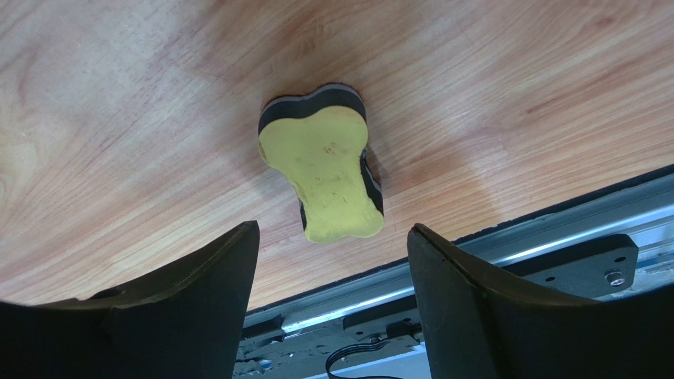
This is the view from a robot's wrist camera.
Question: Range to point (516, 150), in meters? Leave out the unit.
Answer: 0.15

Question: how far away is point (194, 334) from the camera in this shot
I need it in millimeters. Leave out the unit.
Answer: 82

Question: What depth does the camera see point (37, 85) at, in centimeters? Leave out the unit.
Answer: 11

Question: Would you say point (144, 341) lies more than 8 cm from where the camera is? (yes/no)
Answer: No

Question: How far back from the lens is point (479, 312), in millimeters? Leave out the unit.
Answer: 73

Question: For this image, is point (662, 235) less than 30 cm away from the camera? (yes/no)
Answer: Yes

